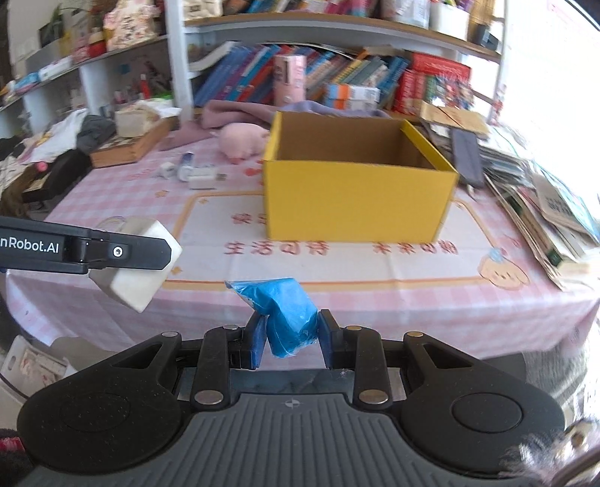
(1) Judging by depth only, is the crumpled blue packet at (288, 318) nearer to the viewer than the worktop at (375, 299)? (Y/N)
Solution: Y
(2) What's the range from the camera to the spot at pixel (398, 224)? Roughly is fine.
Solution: 35 cm
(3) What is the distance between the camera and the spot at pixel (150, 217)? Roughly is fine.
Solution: 42 cm
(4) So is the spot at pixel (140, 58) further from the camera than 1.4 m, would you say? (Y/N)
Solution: N
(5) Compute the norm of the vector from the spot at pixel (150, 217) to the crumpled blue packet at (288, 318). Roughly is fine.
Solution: 39 cm
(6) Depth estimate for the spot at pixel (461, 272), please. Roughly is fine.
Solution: 34 cm
